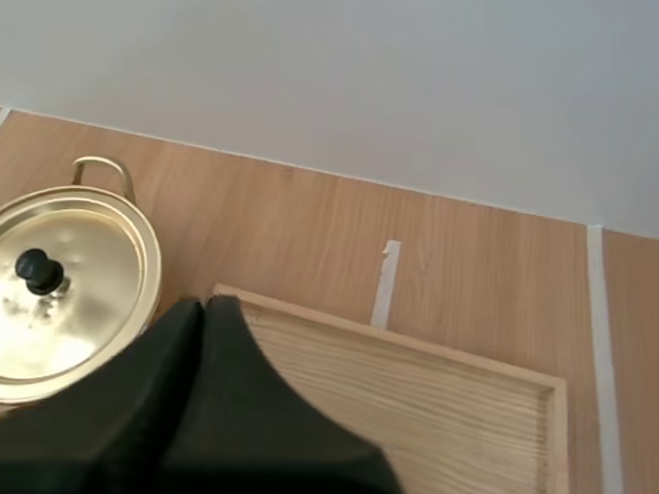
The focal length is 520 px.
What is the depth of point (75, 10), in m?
0.435
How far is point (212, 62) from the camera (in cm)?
43.6
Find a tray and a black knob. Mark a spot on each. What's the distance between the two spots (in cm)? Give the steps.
Tray: pixel (463, 422), depth ≈ 35.8 cm
Black knob: pixel (42, 274), depth ≈ 35.4 cm
Offset in the image plane ≈ 30.8 cm
Depth offset = 35.8 - 35.4 = 0.4 cm
Distance = √(offset in the image plane² + depth offset²) = √(30.8² + 0.4²) = 30.8 cm
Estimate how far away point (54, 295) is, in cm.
36.5
